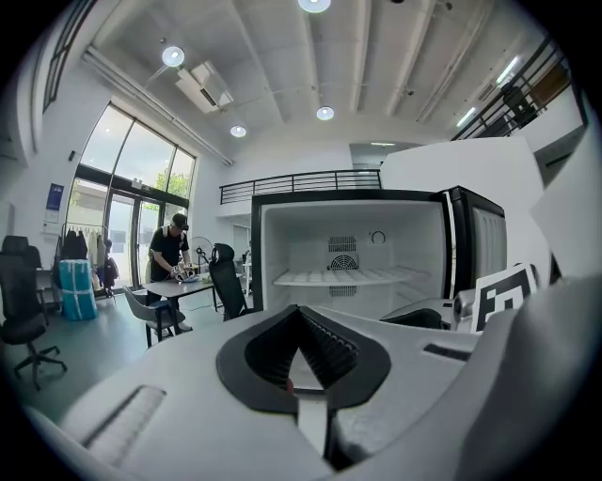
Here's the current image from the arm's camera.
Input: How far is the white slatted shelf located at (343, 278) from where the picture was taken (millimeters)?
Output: Roughly 312 mm
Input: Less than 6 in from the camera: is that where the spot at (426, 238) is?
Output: No
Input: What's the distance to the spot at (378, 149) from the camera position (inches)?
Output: Roughly 167.6 in
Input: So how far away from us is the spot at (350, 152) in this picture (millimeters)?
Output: Roughly 4302 mm
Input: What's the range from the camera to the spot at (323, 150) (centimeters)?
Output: Roughly 444.3 cm
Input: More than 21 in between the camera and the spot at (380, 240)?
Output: No
